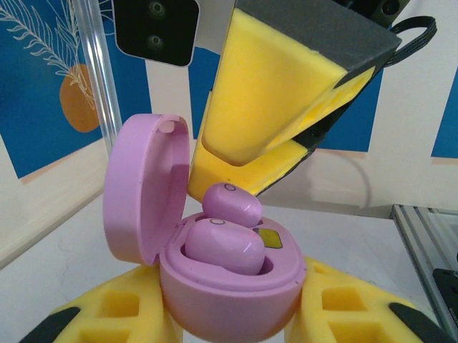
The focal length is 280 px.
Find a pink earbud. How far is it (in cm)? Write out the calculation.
Pixel: (230, 204)
Endpoints: (204, 196), (261, 211)
Size in pixels = √((261 − 204)² + (211 − 196)²) = 59 px
Physical size ≈ 1.9 cm
Depth = focal length × physical size ÷ size in pixels = 280 × 1.9 ÷ 59 = 9.0 cm
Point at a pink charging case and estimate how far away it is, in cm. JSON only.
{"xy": [215, 286], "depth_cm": 6.4}
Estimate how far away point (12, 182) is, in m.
0.53
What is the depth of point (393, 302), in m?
0.07
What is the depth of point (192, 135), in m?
0.73
